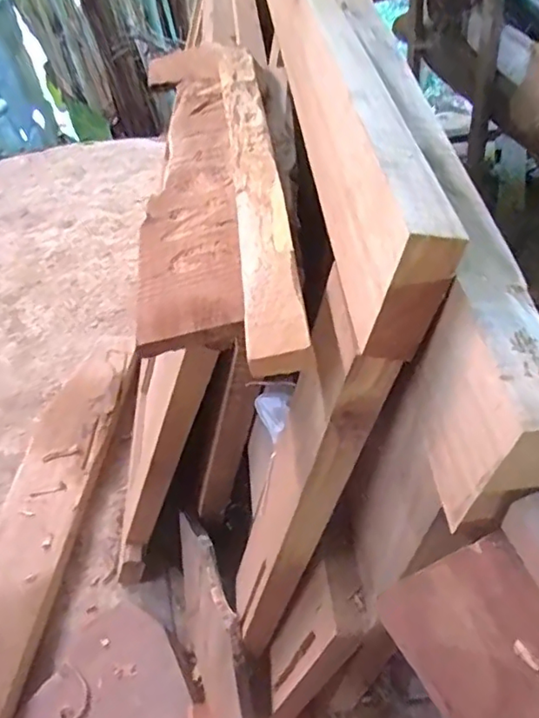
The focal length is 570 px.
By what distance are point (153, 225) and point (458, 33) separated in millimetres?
1307

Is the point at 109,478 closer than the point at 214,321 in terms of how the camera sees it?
No

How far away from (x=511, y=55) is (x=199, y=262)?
1280 millimetres

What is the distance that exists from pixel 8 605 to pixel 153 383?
46.4cm

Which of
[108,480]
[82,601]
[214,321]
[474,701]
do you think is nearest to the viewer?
[474,701]

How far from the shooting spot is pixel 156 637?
0.950m

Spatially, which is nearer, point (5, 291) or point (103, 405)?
point (103, 405)

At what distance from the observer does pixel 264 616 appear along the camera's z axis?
680mm

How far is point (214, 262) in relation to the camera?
48.0 cm

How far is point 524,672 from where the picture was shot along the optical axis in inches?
10.21

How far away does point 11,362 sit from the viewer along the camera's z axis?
4.715ft

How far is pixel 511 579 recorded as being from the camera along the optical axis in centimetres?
29.0

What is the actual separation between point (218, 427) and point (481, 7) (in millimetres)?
1284

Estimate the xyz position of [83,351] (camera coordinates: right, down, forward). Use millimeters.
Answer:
(-475, -19, 1452)

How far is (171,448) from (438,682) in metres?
0.569

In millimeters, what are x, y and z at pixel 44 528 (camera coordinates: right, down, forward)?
(-422, 317, 1071)

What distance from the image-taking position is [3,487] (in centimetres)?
119.1

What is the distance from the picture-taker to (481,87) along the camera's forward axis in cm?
153.2

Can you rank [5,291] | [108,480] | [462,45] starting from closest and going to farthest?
[108,480] → [462,45] → [5,291]

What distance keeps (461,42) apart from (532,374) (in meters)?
1.515

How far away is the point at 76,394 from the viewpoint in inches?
50.60

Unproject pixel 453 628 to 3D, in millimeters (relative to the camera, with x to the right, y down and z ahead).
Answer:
(88, 129, 272)
